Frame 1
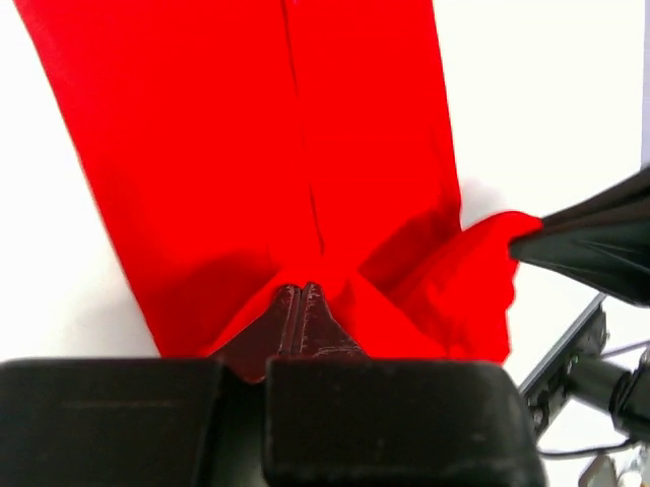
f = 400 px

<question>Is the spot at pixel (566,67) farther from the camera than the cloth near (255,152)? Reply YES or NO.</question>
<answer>YES</answer>
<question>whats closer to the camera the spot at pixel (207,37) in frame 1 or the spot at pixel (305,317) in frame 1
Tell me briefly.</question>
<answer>The spot at pixel (305,317) in frame 1, I think.</answer>
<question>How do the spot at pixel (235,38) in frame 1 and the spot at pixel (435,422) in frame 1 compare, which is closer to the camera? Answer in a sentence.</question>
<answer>The spot at pixel (435,422) in frame 1 is closest.</answer>
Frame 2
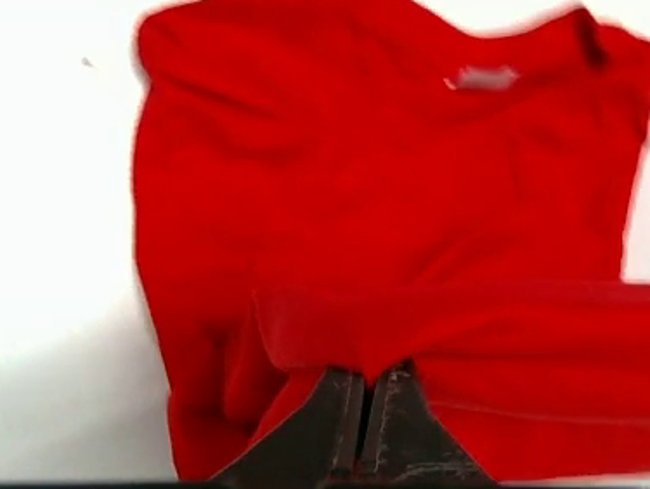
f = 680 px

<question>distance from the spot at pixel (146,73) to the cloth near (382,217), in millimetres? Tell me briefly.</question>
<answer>Just about 116 mm.</answer>
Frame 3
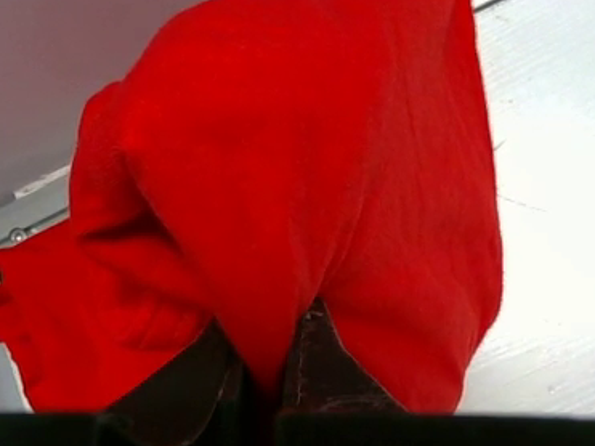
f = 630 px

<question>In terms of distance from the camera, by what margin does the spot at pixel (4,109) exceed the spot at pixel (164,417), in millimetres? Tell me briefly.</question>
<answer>241 mm.</answer>
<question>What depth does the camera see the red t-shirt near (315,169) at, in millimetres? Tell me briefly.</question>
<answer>Approximately 120 mm.</answer>
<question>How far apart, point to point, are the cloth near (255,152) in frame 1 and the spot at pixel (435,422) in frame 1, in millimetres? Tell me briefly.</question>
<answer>Roughly 208 mm.</answer>
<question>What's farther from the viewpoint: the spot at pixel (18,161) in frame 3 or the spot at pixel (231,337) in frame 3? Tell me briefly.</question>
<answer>The spot at pixel (18,161) in frame 3, I'd say.</answer>
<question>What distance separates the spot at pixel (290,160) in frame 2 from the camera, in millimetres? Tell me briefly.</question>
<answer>Approximately 305 mm.</answer>
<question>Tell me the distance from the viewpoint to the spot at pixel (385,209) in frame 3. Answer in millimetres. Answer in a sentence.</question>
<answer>Its depth is about 160 mm.</answer>
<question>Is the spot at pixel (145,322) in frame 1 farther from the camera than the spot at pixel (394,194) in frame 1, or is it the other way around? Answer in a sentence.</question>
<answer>The spot at pixel (394,194) in frame 1 is the farther one.</answer>
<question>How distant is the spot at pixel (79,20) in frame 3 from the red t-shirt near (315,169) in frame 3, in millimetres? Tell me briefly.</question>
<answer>203 mm or so.</answer>
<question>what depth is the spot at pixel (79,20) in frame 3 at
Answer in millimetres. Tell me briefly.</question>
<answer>Estimated at 278 mm.</answer>
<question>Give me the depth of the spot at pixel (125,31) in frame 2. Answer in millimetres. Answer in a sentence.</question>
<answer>Its depth is about 290 mm.</answer>
